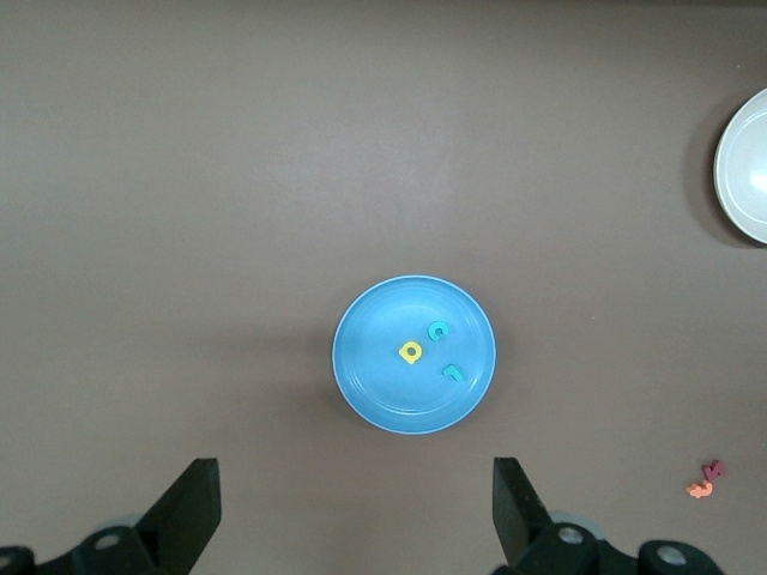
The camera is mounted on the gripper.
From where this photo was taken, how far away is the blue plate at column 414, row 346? 57.6 centimeters
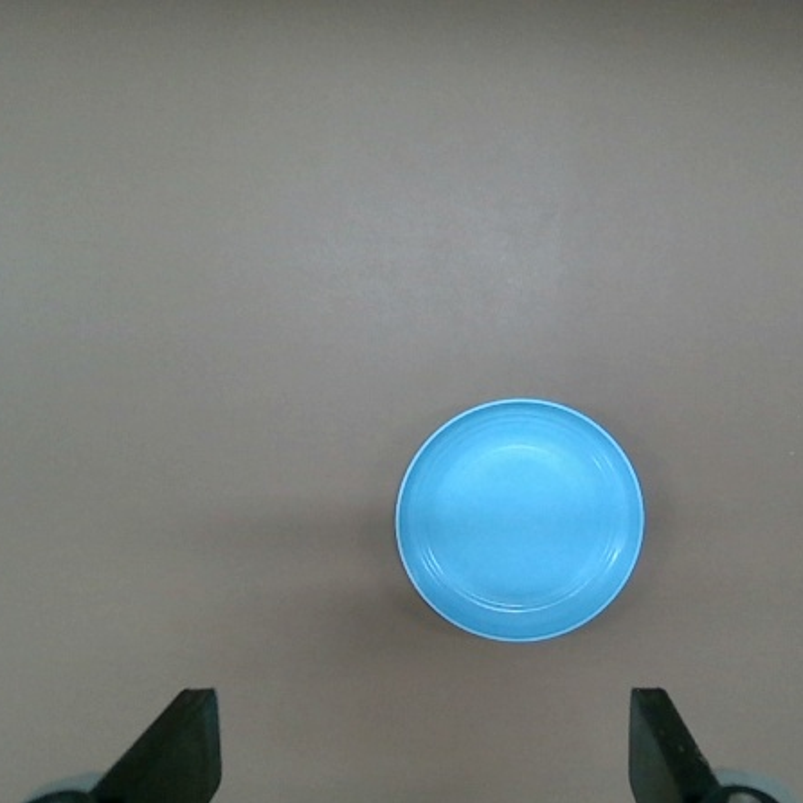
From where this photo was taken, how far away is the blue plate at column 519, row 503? 57.1 centimeters
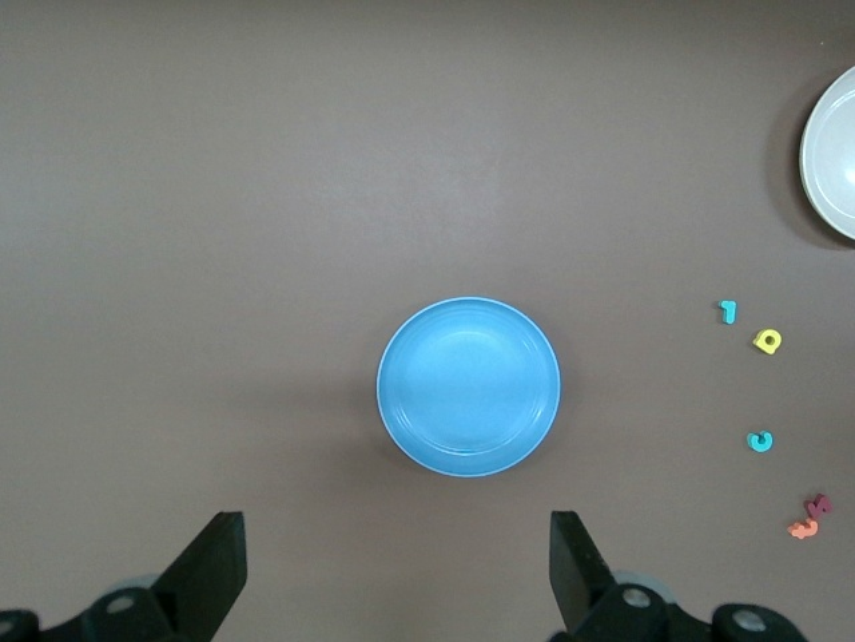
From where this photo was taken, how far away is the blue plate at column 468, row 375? 57.3 centimeters
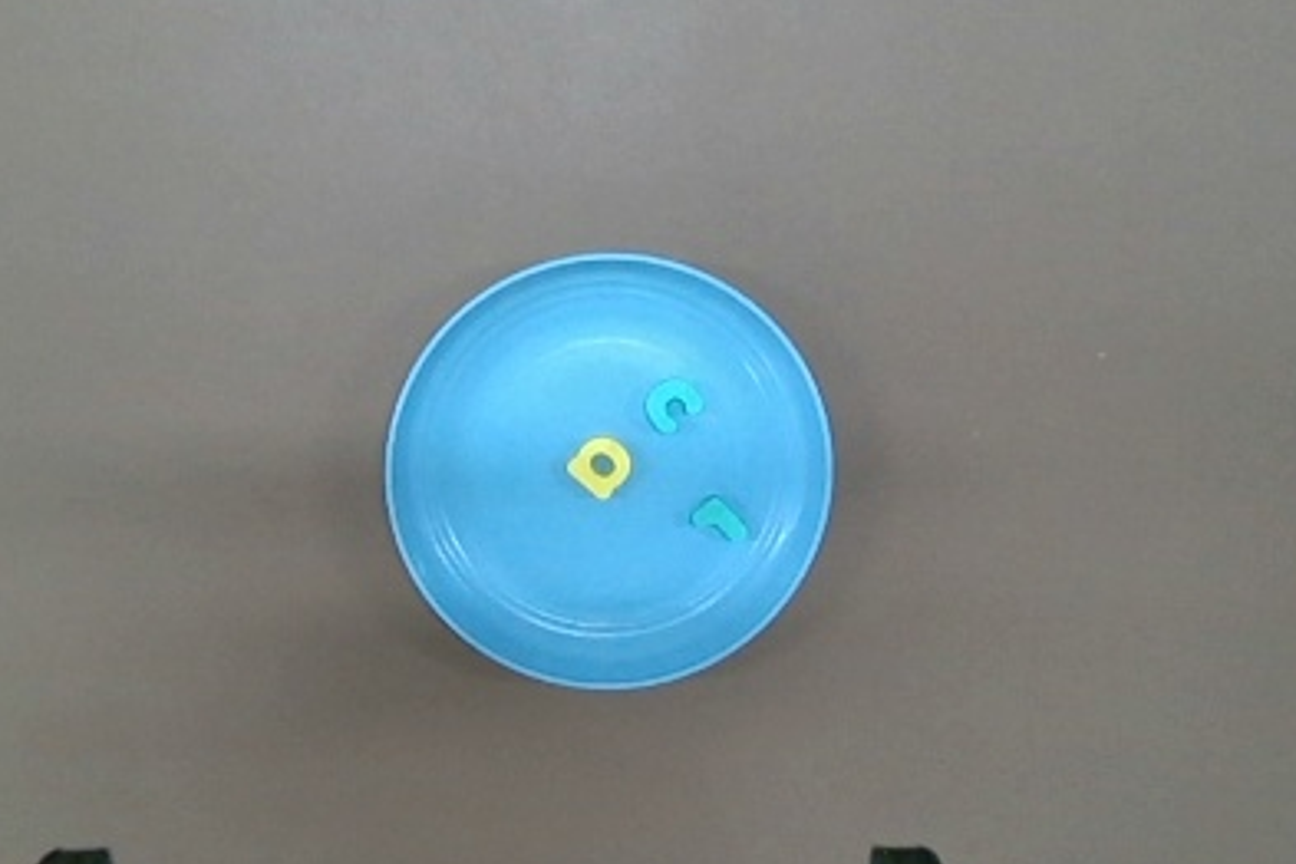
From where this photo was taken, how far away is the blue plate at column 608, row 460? 58.0 centimeters
